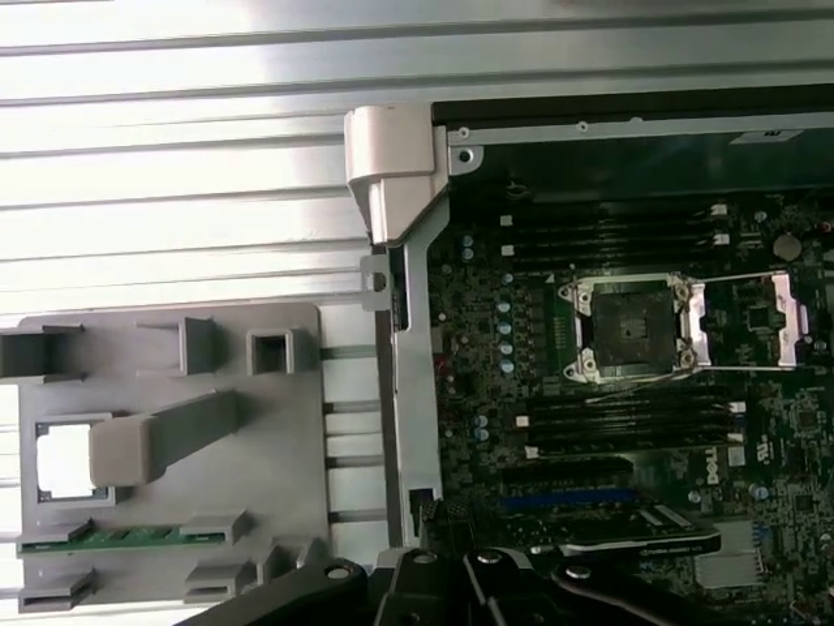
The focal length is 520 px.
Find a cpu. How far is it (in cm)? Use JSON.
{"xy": [65, 462], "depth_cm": 35.3}
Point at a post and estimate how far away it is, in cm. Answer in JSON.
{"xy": [163, 437], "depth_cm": 24.9}
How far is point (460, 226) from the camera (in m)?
0.363
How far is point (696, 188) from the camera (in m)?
0.348
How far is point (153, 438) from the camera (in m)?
0.237
